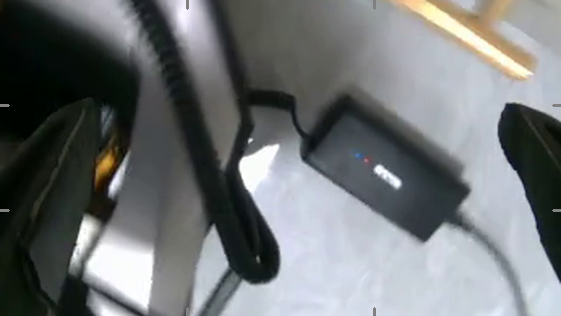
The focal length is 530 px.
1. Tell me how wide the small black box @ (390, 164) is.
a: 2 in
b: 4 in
b
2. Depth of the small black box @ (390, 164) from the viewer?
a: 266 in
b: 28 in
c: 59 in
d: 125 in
b
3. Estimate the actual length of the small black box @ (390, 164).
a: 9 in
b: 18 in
a
